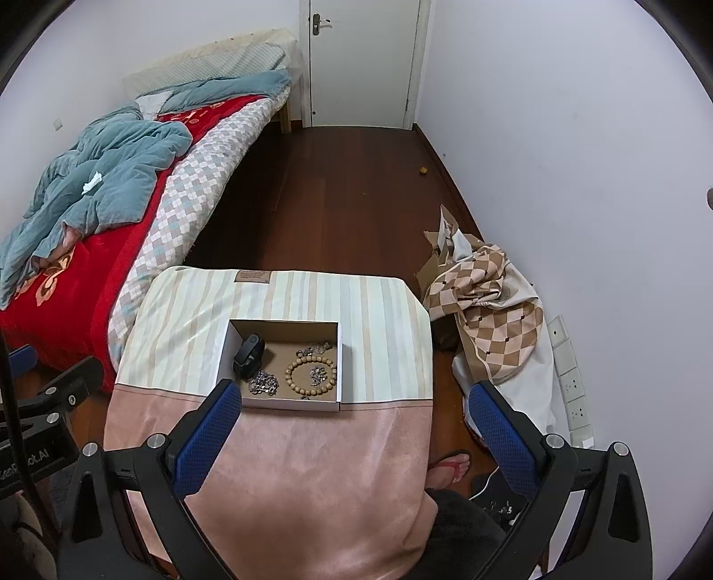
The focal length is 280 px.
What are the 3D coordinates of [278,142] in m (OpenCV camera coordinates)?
(-0.582, -1.234, 1.792)

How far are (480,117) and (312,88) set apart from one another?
4.626 feet

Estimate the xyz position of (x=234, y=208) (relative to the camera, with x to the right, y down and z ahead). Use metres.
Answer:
(-0.651, -0.516, 1.330)

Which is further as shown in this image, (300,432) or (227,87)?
(227,87)

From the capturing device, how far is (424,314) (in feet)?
1.602

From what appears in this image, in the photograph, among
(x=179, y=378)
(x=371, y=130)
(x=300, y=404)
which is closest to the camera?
(x=300, y=404)

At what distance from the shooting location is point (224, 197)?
4.539ft

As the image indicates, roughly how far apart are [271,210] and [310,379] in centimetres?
113.8

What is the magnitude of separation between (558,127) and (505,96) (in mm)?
366

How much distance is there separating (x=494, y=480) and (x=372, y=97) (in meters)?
2.492

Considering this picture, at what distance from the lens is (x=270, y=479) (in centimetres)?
33.1

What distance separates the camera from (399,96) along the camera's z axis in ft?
5.749

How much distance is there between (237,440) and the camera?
1.180 ft

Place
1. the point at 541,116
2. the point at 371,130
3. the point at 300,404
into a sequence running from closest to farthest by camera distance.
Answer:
the point at 300,404 → the point at 541,116 → the point at 371,130

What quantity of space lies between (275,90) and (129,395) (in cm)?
172.3

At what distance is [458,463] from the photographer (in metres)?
0.669

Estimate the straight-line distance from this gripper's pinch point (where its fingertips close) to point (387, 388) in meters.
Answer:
0.312

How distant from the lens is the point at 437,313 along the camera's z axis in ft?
2.445

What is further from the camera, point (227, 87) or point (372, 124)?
point (372, 124)

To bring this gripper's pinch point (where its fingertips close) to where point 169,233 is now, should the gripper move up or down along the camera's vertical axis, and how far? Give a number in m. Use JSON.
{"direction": "up", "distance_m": 0.219}

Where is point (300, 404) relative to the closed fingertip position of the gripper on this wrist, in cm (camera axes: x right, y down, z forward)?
(-7.5, 10.2, 22.5)

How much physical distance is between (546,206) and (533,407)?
62.6 centimetres

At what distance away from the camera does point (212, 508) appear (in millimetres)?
291

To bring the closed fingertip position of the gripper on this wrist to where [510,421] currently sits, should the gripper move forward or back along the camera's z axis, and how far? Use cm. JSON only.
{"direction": "back", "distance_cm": 5.2}

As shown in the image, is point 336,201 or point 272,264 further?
point 336,201

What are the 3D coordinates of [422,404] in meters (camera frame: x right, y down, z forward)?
(0.108, 0.161, 0.410)

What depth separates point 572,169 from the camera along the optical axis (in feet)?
1.755
